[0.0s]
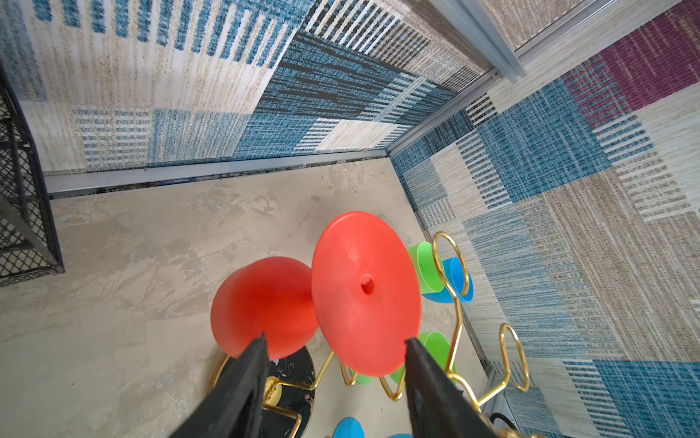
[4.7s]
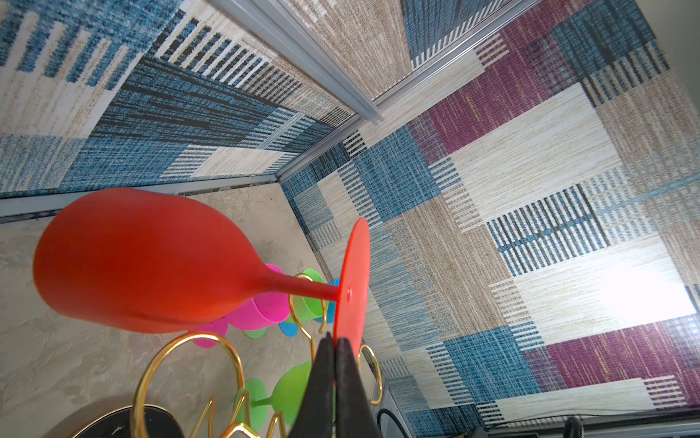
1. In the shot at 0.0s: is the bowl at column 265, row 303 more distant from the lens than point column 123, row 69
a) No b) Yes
a
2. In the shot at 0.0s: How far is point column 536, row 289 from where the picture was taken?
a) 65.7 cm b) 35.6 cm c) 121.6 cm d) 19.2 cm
a
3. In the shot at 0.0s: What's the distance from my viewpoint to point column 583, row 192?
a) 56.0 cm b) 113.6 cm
a
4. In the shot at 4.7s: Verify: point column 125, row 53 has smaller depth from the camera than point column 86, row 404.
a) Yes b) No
a
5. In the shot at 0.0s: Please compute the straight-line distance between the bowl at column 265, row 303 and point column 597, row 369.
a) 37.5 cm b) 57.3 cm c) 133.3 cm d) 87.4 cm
d
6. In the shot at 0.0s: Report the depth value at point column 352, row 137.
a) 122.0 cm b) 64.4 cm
b
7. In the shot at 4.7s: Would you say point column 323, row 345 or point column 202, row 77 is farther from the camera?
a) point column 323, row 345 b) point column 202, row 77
b
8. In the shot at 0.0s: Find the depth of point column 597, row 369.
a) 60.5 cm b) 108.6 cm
a
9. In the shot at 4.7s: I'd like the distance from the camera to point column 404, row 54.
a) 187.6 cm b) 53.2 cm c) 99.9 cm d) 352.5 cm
b
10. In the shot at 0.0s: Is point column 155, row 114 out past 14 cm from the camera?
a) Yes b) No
a
